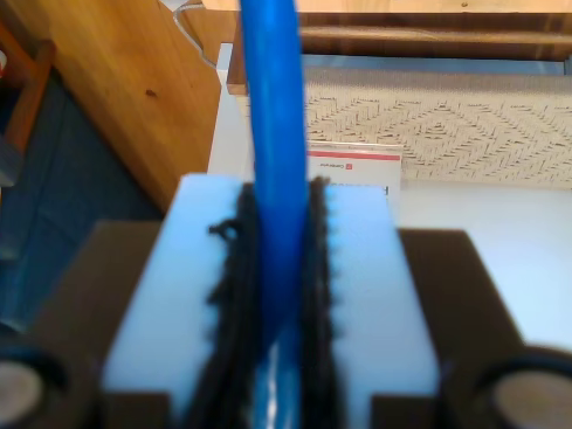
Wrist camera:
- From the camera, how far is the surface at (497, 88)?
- Approx. 1.53 metres.
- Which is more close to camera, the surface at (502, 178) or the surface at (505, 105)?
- The surface at (505, 105).
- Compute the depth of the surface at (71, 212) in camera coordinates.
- Approx. 2.45 metres.
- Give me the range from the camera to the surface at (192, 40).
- Approx. 2.09 metres.
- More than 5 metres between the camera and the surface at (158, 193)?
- No.
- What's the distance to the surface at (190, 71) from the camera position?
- Approx. 2.26 metres.
